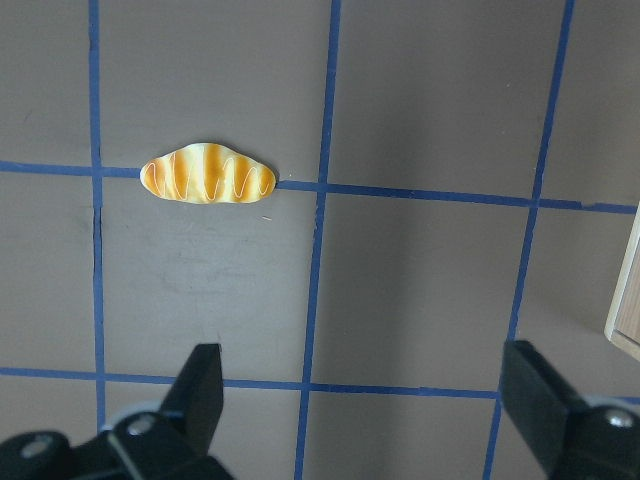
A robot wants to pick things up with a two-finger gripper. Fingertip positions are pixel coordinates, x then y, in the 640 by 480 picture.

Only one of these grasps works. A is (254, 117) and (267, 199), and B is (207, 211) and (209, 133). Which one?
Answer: B

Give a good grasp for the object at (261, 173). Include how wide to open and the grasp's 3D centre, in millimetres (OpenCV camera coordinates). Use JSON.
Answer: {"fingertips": [[209, 133], [212, 210]], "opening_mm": 81, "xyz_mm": [-124, -69, 495]}

